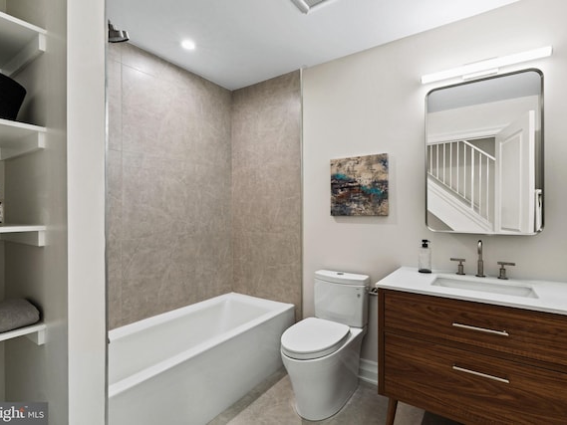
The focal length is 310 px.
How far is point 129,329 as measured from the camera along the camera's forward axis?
2144mm

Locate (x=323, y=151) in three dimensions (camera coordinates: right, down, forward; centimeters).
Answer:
(33, -49, 246)

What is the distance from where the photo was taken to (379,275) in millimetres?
2176

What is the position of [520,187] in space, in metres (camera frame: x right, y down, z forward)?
(1.33, -0.14, 1.65)

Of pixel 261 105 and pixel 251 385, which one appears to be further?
pixel 261 105

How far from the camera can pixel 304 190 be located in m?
2.57

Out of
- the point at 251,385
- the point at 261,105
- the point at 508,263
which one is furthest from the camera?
the point at 261,105

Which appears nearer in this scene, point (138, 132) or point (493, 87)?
point (493, 87)

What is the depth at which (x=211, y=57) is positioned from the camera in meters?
2.36

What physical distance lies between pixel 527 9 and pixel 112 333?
3.19 metres

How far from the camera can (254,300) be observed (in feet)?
9.18

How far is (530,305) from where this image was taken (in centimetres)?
123

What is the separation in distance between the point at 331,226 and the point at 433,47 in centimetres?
141

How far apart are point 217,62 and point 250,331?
2.06 m

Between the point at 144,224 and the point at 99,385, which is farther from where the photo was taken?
the point at 144,224

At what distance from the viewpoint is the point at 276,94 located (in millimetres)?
2717

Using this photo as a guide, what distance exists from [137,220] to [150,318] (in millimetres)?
743

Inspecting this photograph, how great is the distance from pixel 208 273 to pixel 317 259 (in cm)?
100

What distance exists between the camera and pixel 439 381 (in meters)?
1.44

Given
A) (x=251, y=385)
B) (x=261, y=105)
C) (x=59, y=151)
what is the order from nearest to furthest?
(x=59, y=151), (x=251, y=385), (x=261, y=105)

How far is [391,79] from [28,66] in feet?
6.60

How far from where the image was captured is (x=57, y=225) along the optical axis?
1.11 metres

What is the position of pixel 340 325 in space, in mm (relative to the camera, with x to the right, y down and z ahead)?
(386, 766, 2046)
